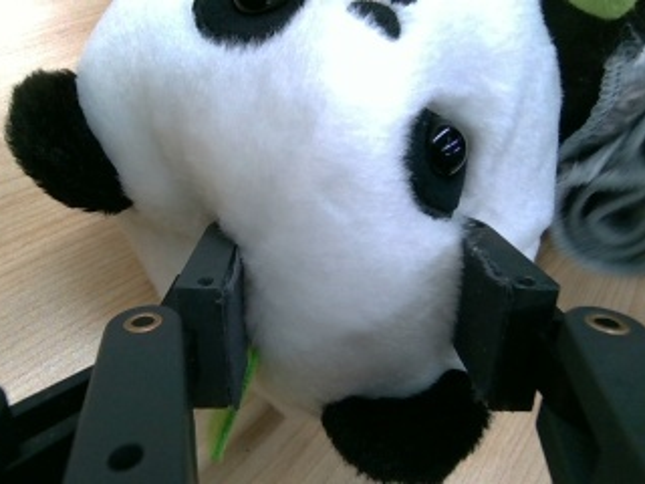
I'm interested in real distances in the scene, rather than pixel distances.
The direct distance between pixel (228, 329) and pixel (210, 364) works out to 0.007 meters.
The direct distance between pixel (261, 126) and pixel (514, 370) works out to 0.058 meters.
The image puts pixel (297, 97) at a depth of 0.077 meters.
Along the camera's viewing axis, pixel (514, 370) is 0.071 meters out.
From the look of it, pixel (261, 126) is 0.075 meters from the camera.
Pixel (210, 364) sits 0.073 meters from the camera.
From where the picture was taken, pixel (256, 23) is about 0.075 meters away.
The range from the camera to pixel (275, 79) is 0.079 meters.
